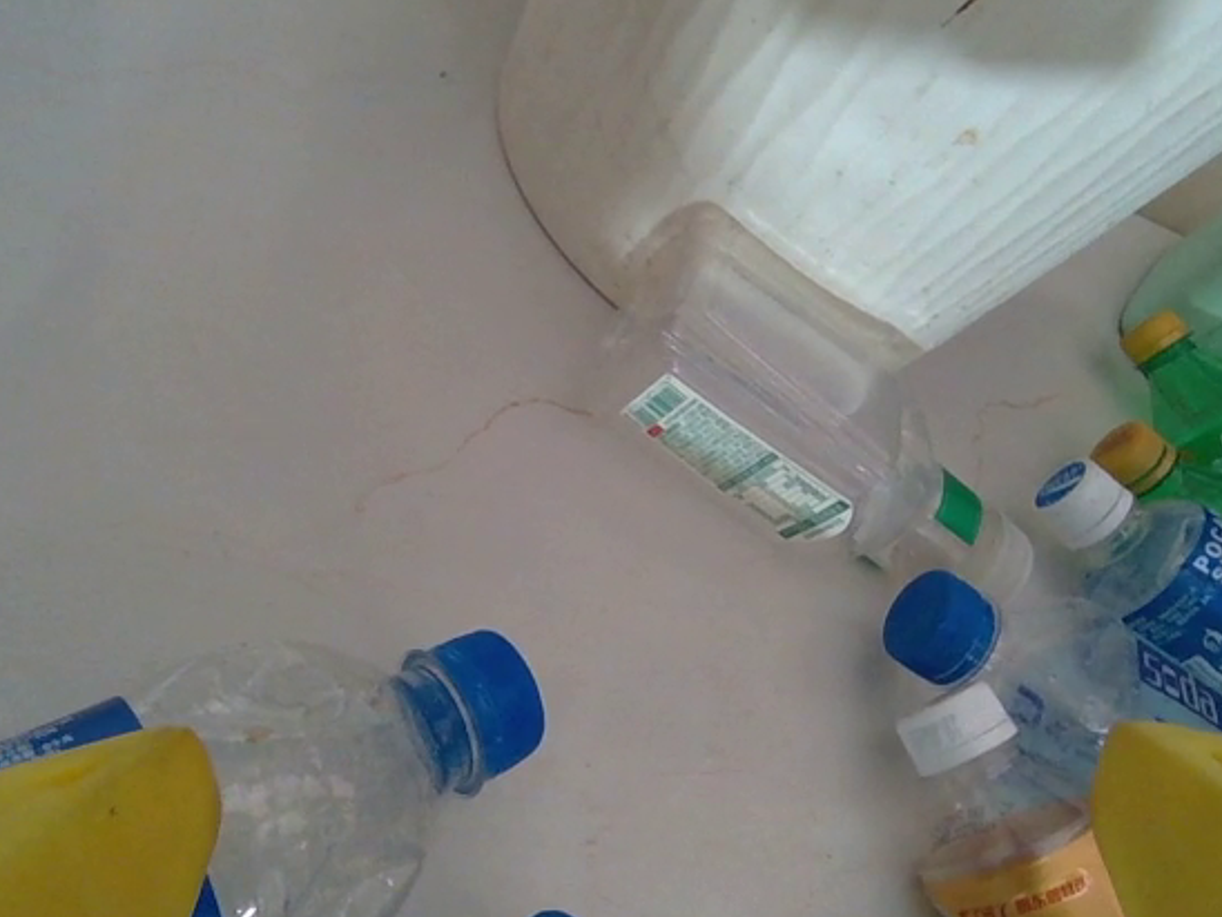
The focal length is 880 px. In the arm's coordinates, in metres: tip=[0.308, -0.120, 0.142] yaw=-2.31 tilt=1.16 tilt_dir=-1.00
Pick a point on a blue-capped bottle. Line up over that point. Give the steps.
Blue-capped bottle: at (335, 753)
Where the gripper would land: (412, 897)
Error right in the image ~ -0.020 m
Error up in the image ~ 0.020 m
Image right, in the arm's axes = (cos(yaw), sin(yaw)) = (cos(-2.31), sin(-2.31)) = (-0.674, -0.739)
Image up, in the arm's axes = (-sin(yaw), cos(yaw)) = (0.739, -0.674)
Move = error right * image right + error up * image up = -0.020 * (-0.674, -0.739) + 0.020 * (0.739, -0.674) = (0.028, 0.001) m
New position = tip + move = (0.308, -0.120) + (0.028, 0.001) = (0.336, -0.119) m
Distance to move = sqrt(0.028**2 + 0.001**2) = 0.028 m
Lined up before moving (within 0.02 m)? 0.028 >= 0.02, so no
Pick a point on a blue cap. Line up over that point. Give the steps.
Blue cap: at (939, 625)
Where the gripper would land: (412, 897)
Error right in the image ~ 0.149 m
Error up in the image ~ 0.084 m
Image right, in the arm's axes = (cos(yaw), sin(yaw)) = (cos(-2.31), sin(-2.31)) = (-0.674, -0.739)
Image up, in the arm's axes = (-sin(yaw), cos(yaw)) = (0.739, -0.674)
Move = error right * image right + error up * image up = 0.149 * (-0.674, -0.739) + 0.084 * (0.739, -0.674) = (-0.038, -0.167) m
New position = tip + move = (0.308, -0.120) + (-0.038, -0.167) = (0.270, -0.287) m
Distance to move = sqrt((-0.038)**2 + (-0.167)**2) = 0.171 m
Lined up before moving (within 0.02 m)? 0.171 >= 0.02, so no
